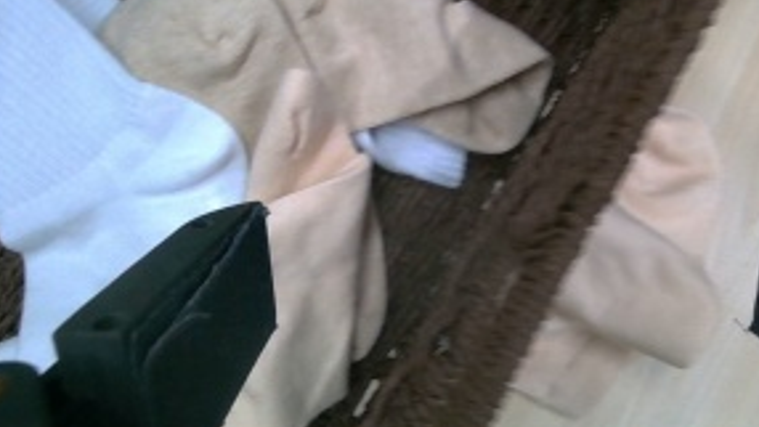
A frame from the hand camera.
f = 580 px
If the beige sock @ (635, 295) and the white sock @ (402, 147) were accidentally swapped, on which side of the white sock @ (402, 147) would the beige sock @ (635, 295) then be, right or left?
Answer:
left
If you cropped inward from the right edge of this photo, which would be cut off first, the beige sock @ (635, 295) or the white sock @ (402, 147)?
Answer:
the beige sock
